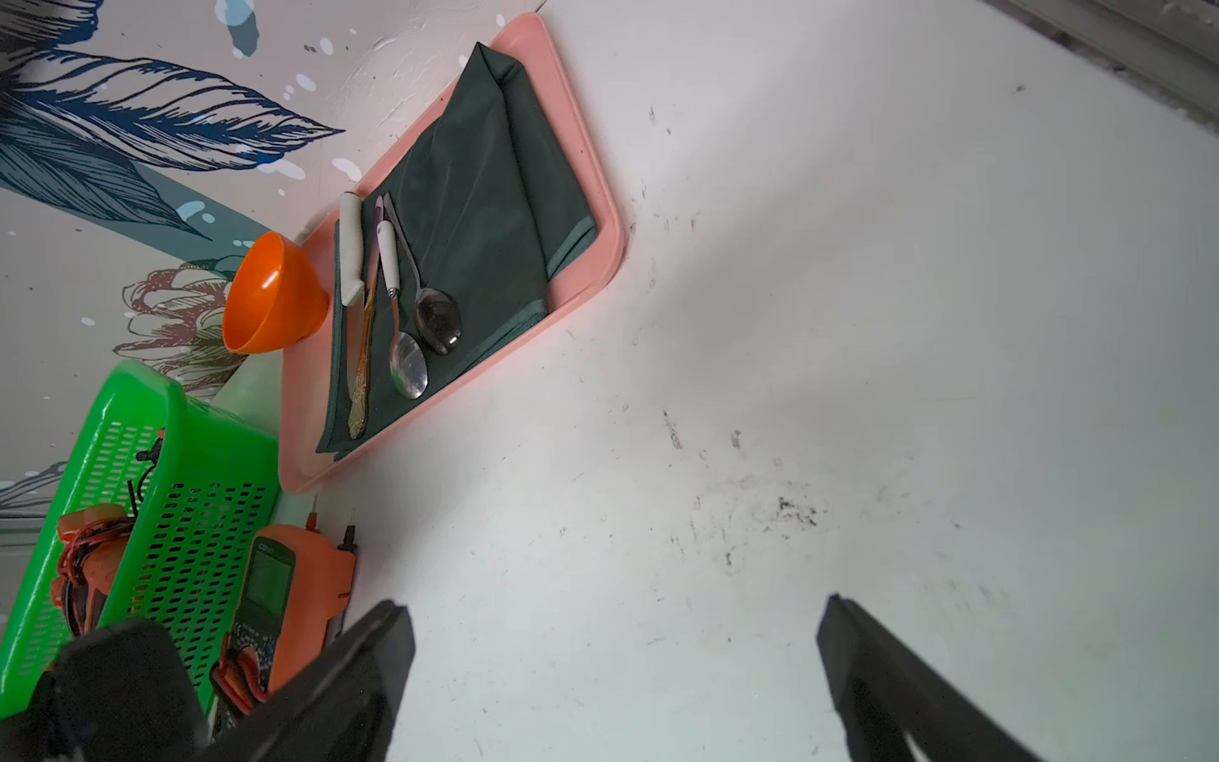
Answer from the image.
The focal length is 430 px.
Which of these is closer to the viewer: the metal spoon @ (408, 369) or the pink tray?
the metal spoon

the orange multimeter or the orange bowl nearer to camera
the orange multimeter

